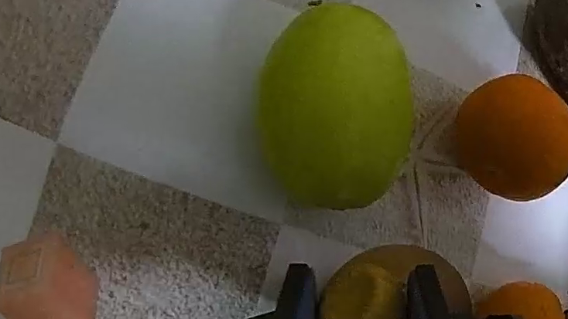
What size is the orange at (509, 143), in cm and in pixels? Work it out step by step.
Real size ~ 3.5 cm
Edge pixels: (474, 179), (558, 95)
Apparent size = sqrt((558 - 474)**2 + (179 - 95)**2) = 119 px
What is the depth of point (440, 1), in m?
0.158
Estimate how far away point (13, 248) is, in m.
0.099
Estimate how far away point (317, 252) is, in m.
0.131
